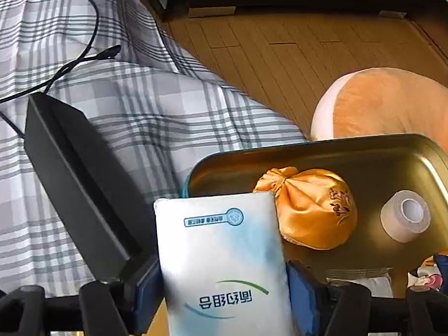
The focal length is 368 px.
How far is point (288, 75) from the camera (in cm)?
100.2
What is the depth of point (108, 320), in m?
0.078
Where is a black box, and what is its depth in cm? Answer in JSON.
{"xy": [78, 172], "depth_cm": 23.4}
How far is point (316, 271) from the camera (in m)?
0.305
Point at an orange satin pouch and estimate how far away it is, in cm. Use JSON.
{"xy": [311, 214], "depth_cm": 28.4}
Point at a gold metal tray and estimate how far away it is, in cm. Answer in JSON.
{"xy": [441, 167], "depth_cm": 38.0}
